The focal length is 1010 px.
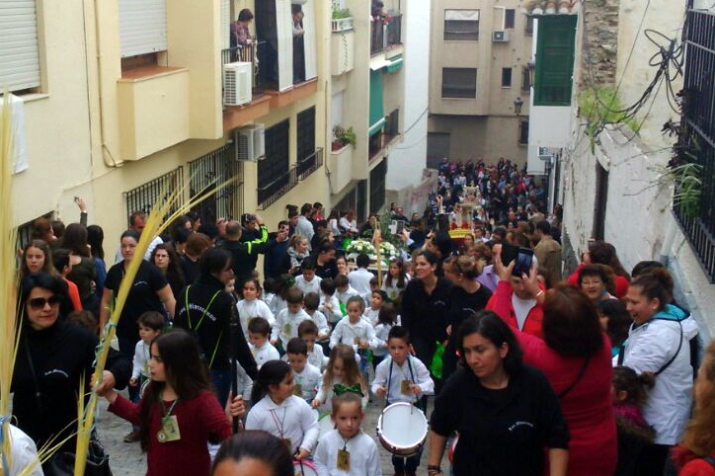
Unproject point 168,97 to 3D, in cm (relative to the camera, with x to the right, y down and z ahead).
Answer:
(-266, -198, 1419)

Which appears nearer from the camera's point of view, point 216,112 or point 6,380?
point 6,380

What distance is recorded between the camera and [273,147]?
2048 cm

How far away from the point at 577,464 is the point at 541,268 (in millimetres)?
2611

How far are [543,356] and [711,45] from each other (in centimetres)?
427

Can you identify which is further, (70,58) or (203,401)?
(70,58)

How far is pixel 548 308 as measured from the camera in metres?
4.70

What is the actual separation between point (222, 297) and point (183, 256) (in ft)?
9.14

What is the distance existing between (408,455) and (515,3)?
40310mm

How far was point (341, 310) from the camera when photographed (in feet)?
34.8

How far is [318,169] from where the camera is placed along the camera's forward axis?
80.1 feet

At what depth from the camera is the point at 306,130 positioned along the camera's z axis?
23.3m

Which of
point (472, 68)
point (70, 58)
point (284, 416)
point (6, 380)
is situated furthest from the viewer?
point (472, 68)

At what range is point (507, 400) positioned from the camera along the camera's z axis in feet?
14.6

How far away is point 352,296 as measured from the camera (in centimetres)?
970

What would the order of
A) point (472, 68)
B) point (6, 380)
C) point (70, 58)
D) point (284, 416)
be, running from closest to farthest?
point (6, 380)
point (284, 416)
point (70, 58)
point (472, 68)

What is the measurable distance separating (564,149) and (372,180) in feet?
38.6

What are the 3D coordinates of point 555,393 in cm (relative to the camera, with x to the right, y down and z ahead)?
(91, 71, 461)

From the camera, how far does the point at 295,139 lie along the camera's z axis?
2234 cm

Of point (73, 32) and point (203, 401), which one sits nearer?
point (203, 401)

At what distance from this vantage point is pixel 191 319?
6.75 metres

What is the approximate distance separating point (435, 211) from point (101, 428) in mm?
23601

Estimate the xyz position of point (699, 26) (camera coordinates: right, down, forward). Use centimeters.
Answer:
(294, -182, 866)
